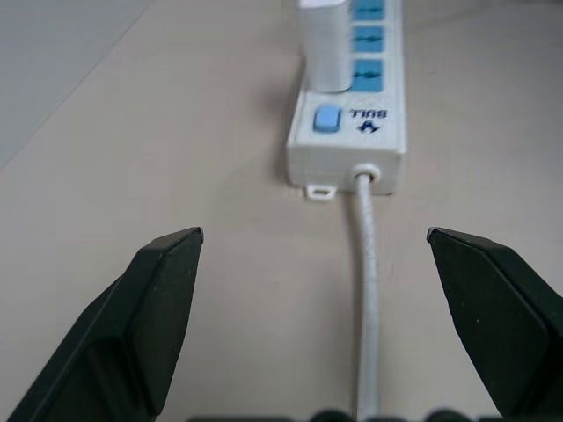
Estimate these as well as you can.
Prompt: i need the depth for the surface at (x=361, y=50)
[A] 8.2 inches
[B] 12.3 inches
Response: A

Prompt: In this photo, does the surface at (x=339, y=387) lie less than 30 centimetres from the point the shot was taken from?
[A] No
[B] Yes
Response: B

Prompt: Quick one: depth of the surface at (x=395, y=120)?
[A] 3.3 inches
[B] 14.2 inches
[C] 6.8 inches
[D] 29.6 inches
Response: C

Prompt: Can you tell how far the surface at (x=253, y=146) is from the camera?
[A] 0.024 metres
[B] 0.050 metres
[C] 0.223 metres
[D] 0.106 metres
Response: C

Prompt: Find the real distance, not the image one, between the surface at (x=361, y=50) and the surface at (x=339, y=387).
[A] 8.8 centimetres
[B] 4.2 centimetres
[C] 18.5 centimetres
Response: C

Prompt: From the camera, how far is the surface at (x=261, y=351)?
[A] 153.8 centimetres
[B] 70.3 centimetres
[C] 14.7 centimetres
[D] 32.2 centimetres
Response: C

